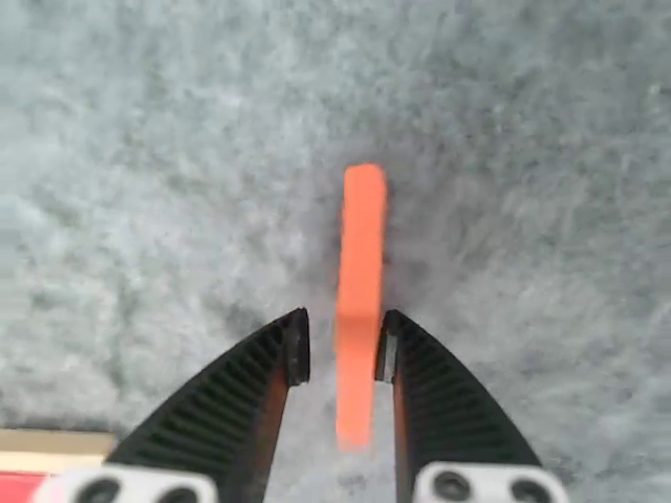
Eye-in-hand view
Along the camera's viewing axis, point (468, 65) is 10 centimetres out.
Along the camera's viewing axis, point (109, 341) is 14 centimetres out.
Along the camera's viewing axis, point (581, 383) is 14 centimetres out.
Along the camera's viewing axis, point (265, 151) is 11 centimetres out.
